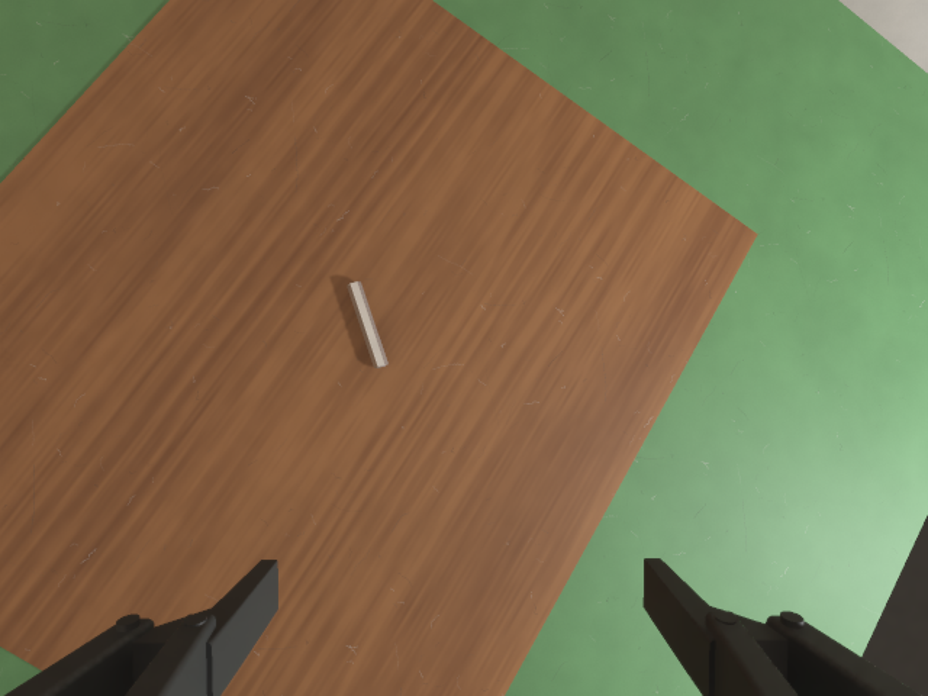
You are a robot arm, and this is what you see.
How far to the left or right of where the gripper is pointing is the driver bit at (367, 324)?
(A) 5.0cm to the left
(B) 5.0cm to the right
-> A
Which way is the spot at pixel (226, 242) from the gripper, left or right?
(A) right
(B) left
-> B
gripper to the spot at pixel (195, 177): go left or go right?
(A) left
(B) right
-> A
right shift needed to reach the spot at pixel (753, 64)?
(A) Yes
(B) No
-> A
